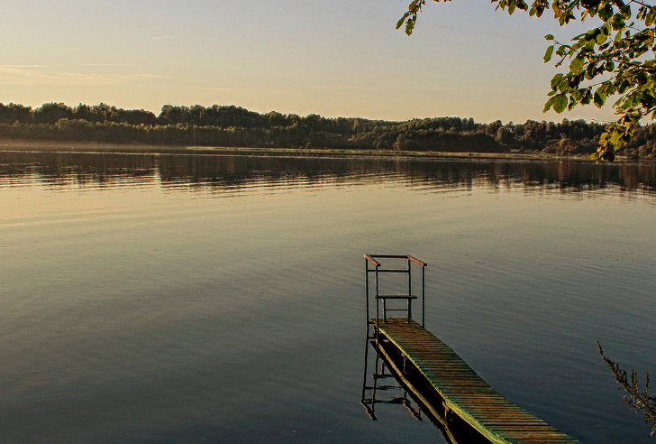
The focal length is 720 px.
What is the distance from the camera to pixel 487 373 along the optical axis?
20313 mm

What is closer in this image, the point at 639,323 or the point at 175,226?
the point at 639,323

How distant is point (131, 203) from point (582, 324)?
147 feet

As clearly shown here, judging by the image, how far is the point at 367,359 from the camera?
2178cm

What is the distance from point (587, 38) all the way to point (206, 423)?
1392 centimetres

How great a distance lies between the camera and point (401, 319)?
23.5 metres

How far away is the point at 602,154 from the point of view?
6413 mm

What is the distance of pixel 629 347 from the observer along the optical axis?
73.0 feet

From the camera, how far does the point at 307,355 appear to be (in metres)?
22.2

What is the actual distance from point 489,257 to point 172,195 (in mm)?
39184

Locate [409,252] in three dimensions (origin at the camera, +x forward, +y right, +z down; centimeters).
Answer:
(4053, 466, 174)

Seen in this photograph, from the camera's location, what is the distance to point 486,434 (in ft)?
44.6

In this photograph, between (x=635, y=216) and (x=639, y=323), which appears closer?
(x=639, y=323)

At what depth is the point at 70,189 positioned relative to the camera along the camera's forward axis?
73022mm

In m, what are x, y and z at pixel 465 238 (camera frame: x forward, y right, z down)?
(45.67, 8.85, 1.09)

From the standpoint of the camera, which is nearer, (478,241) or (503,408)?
(503,408)

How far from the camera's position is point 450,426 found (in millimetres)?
16918

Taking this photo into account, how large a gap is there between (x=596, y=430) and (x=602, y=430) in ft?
0.40

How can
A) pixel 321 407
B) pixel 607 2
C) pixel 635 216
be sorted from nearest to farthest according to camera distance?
pixel 607 2 → pixel 321 407 → pixel 635 216

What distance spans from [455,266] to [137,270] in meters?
15.6

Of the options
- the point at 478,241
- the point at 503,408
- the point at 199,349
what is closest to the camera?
the point at 503,408

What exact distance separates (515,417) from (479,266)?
881 inches

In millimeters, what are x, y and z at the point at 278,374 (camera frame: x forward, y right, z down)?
(20320, -1398, 4374)
